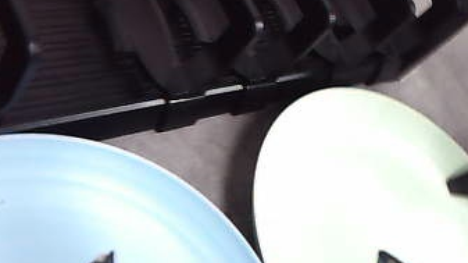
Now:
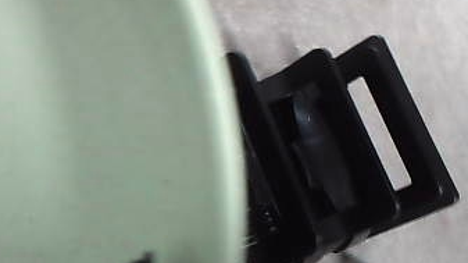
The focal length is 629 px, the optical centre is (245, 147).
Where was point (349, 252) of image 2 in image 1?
[385, 88]
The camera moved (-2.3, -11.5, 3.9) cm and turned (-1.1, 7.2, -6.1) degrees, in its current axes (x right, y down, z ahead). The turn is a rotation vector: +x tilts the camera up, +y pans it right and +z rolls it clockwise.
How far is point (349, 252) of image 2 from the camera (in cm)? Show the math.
Match in image 1: (385, 88)
Lens distortion: small
With the camera's turn undone = (385, 88) rotated by (1.1, -7.2, 6.1) degrees = (310, 88)
Disparity in y = 88 − 252 = -164 px
Pixels from centre = 88 − 147 = -59 px
Depth = (focal length × move down − pixels from centre × move ahead) ÷ disparity = (629 × (-11.5) − (-59) × 3.9) ÷ (-164) = (-7233.5 − (-230.1)) ÷ (-164) = -7003.4 ÷ (-164) = 42.7 cm
